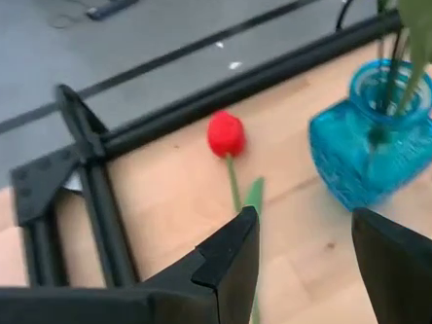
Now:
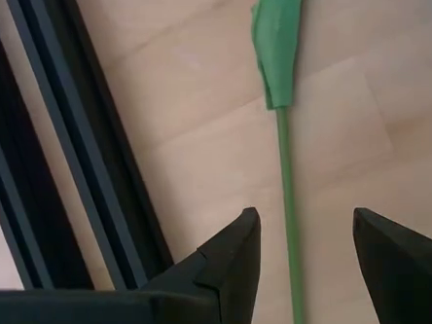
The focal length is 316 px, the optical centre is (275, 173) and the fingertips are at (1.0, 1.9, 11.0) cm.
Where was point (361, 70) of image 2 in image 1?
[289, 260]
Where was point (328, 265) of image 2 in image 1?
out of view
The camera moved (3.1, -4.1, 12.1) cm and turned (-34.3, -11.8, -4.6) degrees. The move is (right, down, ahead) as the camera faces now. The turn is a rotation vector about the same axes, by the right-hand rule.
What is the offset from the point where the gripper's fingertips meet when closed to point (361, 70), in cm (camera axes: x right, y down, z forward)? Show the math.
In image 1: (289, 260)
Lens distortion: small
With the camera's turn undone = (289, 260) rotated by (34.3, 11.8, 4.6) degrees = (359, 68)
Disparity in x = 359 - 361 = -2 px, too small to triangulate
Depth by eye ~ 11.2 cm
Right of the camera = (x - centre x) * depth / focal length = (361 - 275) * 11.2 / 316 = 3.0 cm
Down from the camera = (y - centre y) * depth / focal length = (70 - 173) * 11.2 / 316 = -3.7 cm
Offset = (right, down, depth) - fingertips = (3.0, -3.7, 11.2) - (1.0, 1.9, 11.0) = (2.0, -5.6, 0.2) cm
Is that point where the fingertips would close? no
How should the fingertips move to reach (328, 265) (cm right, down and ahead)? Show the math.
In image 1: out of view, so can't triangulate
Depth by eye ~ 12.5 cm
Right of the camera = (x - centre x) * depth / focal length = (328 - 275) * 12.5 / 316 = 2.1 cm
Down from the camera = (y - centre y) * depth / focal length = (265 - 173) * 12.5 / 316 = 3.6 cm
Offset = (right, down, depth) - fingertips = (2.1, 3.6, 12.5) - (1.0, 1.9, 11.0) = (1.1, 1.7, 1.5) cm
Is that point where the fingertips would close? no
